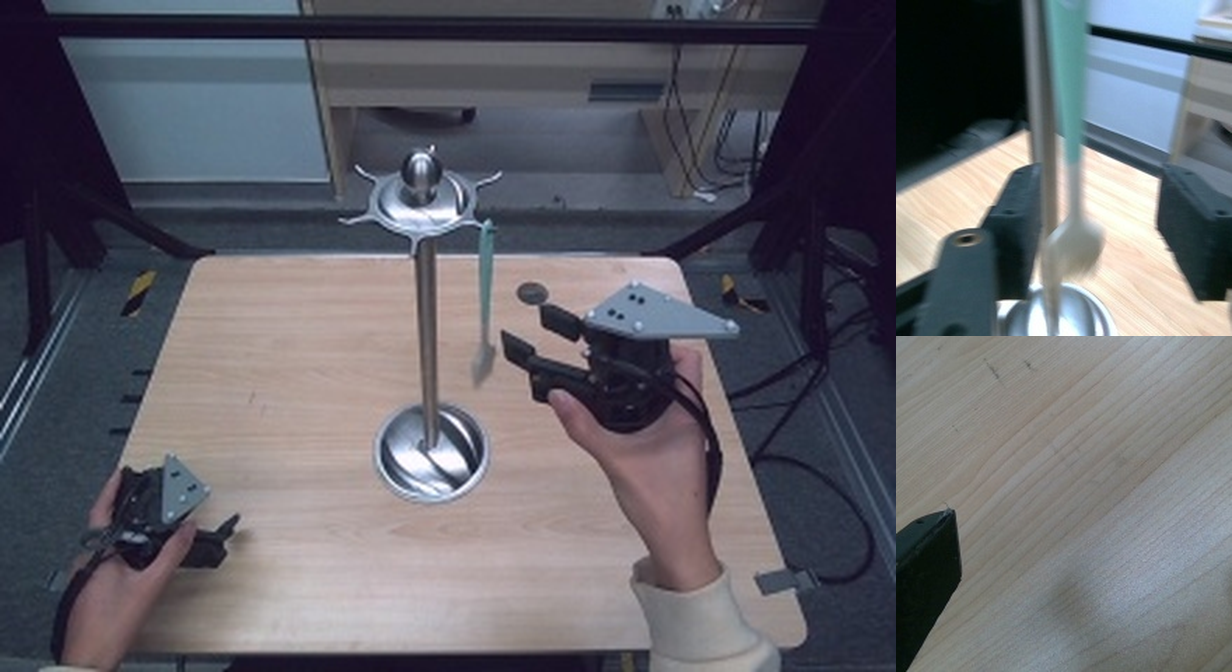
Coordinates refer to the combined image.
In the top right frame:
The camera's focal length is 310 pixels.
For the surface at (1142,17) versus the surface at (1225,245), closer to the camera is the surface at (1225,245).
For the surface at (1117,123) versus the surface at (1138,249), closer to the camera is the surface at (1138,249).
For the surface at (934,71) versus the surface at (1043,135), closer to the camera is the surface at (1043,135).
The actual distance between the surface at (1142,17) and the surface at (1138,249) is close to 131.8 cm.
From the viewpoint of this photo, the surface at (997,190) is 57.5 cm away.
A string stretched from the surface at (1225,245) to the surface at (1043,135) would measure 13.3 cm.
